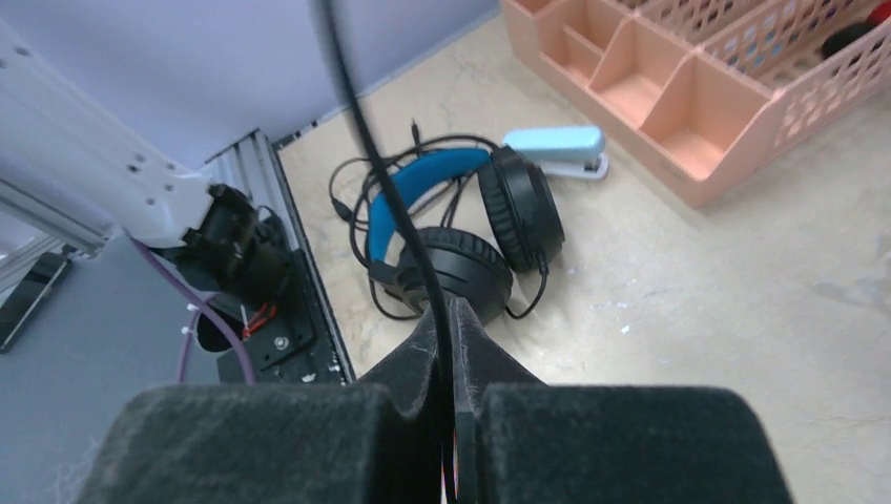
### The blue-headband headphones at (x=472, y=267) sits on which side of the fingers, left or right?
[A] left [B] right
[B] right

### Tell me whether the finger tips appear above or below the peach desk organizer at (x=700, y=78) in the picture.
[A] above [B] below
[B] below

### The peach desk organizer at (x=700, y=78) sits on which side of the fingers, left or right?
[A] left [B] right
[B] right

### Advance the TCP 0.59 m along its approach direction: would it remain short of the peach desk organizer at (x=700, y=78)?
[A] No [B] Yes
[A] No

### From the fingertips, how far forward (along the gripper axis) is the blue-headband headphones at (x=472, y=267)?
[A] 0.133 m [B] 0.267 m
[A] 0.133 m

